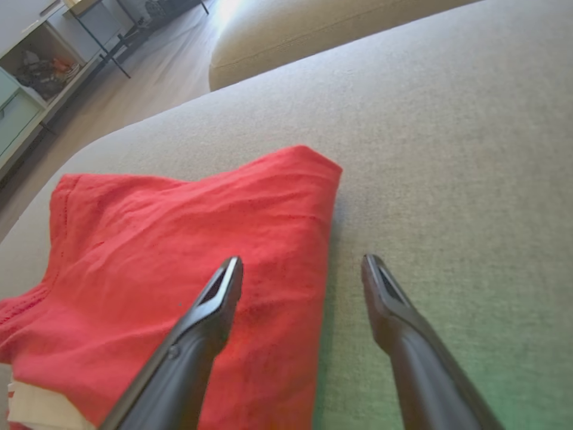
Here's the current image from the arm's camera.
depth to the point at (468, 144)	14.9 cm
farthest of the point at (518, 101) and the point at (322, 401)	the point at (518, 101)
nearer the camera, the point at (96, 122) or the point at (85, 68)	the point at (96, 122)
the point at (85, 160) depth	42.8 cm
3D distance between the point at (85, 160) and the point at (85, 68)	230.8 cm
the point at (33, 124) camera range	181.8 cm
